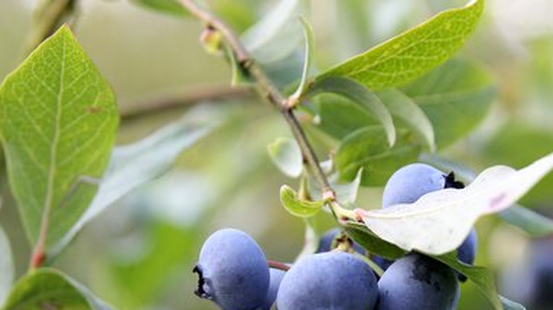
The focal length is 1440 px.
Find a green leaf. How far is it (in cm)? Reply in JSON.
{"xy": [54, 136], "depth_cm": 23.4}
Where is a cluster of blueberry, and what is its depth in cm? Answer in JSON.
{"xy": [322, 307], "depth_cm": 19.1}
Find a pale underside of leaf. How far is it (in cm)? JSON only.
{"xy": [456, 206], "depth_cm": 18.5}
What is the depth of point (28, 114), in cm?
22.9
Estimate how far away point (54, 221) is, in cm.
25.1
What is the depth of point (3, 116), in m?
0.228
